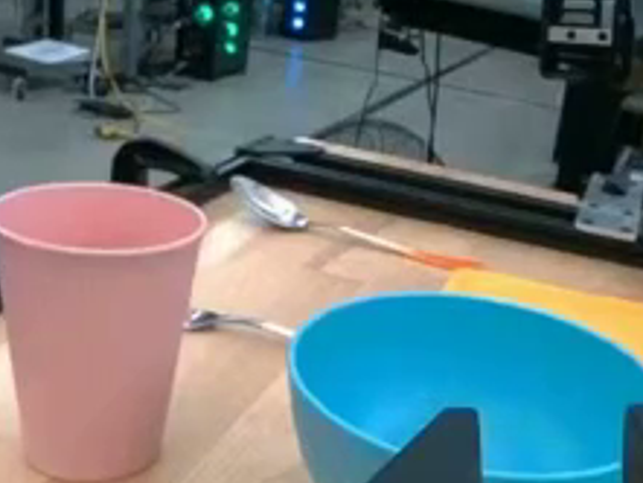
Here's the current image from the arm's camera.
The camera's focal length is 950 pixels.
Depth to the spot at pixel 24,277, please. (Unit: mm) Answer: 375
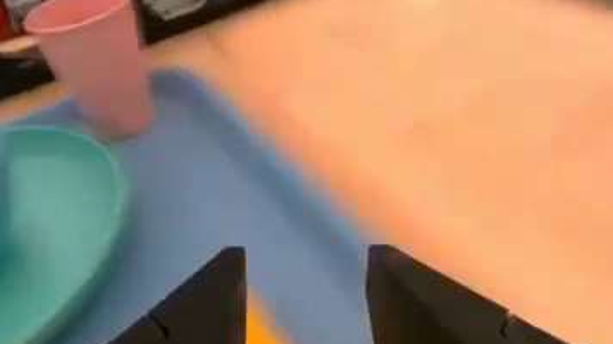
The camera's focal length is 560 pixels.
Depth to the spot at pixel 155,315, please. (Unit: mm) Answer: 72
